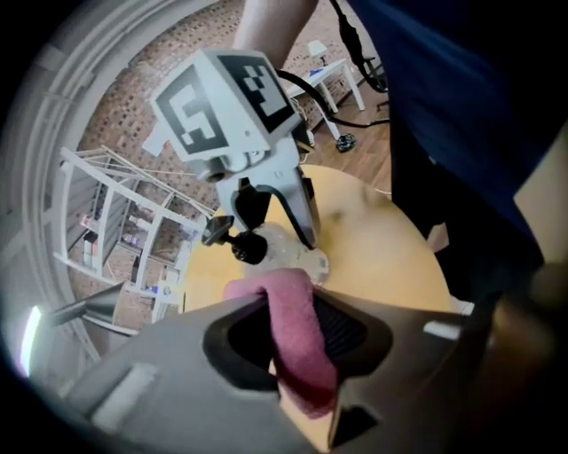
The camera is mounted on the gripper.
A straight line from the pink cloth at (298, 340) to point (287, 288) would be 1.3 inches long.
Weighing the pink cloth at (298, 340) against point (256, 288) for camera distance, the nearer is the pink cloth at (298, 340).
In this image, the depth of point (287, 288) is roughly 3.3 inches.
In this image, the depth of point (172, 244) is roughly 52.2 inches.
